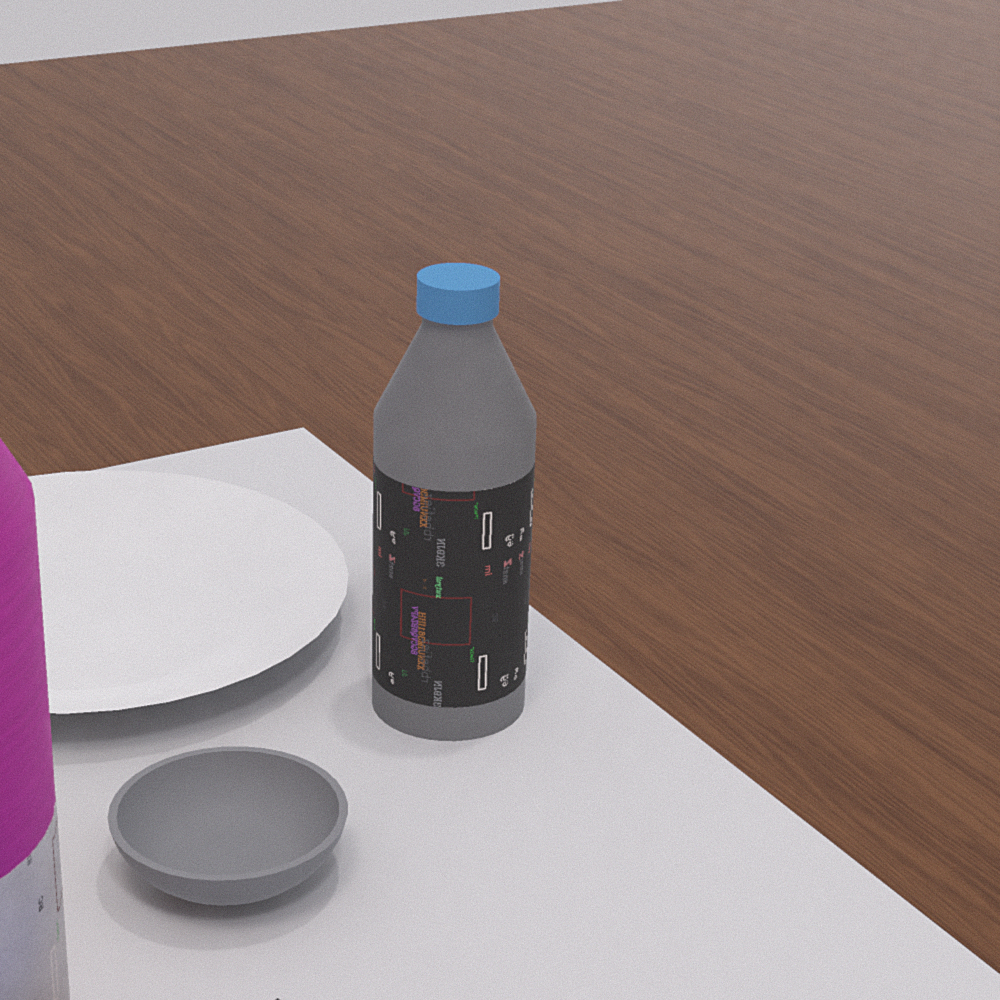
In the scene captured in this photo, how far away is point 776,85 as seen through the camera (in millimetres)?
5154

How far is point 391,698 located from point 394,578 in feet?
0.17

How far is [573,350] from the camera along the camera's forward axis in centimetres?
349.8

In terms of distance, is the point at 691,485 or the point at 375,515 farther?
the point at 691,485

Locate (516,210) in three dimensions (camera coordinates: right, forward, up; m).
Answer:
(0.033, 4.179, 0.574)

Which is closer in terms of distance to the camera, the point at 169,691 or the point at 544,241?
the point at 169,691

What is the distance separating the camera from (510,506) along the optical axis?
2.546 ft

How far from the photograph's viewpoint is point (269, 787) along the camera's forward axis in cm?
75.2

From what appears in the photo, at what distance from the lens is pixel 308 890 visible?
720 mm

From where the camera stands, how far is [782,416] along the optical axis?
10.730ft

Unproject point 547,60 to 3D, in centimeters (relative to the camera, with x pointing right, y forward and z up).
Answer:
(12.0, 531.1, 110.8)

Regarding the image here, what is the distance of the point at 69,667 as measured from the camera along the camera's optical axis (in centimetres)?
84.3

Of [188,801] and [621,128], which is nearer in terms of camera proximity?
[188,801]

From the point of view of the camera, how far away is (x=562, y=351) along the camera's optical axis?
349.2 cm

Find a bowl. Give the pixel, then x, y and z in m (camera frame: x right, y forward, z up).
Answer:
(228,823), at (-0.096, 0.747, -0.115)

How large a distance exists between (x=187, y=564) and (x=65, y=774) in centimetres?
16.6

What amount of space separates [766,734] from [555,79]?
3.02 m

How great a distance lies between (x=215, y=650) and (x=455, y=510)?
0.482 ft
